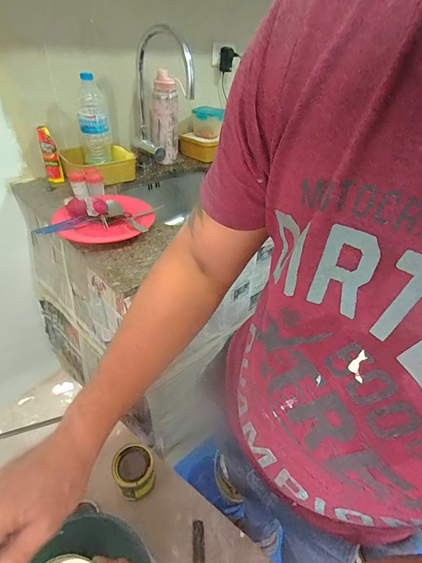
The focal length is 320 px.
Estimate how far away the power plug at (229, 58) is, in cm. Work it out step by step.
Opposite edges: (229, 46), (229, 72)
True span: about 9.6 cm
Span in the image = 72 - 46 = 26 px
Depth = focal length * true span / span in the image = 320 * 9.6 / 26 = 118.2 cm
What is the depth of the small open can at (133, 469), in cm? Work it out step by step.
Opposite edges: (133, 444), (133, 501)
True span: about 10.6 cm
Span in the image = 501 - 444 = 57 px
Depth = focal length * true span / span in the image = 320 * 10.6 / 57 = 59.5 cm
